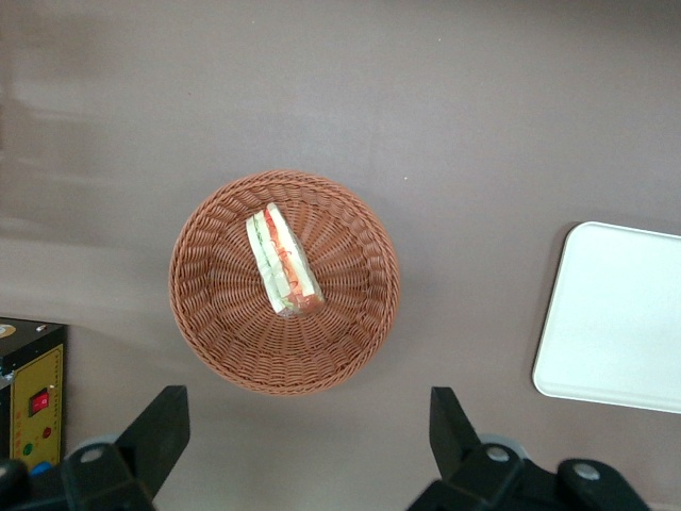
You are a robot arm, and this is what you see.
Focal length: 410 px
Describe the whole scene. A round woven basket holding a wrapped sandwich rests on a plain gray surface, seen from above. A white rectangular tray is partly visible on the right, and a black and yellow box with a red switch is at the lower left. Two black gripper fingers reach in from the bottom edge.
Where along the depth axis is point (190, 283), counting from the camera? 53.9 cm
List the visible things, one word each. Basket, sandwich, tray, gripper, box, switch, surface
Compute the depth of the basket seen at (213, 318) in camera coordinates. 56.6 cm
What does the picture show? A wrapped sandwich sits in a round wicker basket on a gray surface, with a white tray to the right and black gripper fingers at the bottom edge.
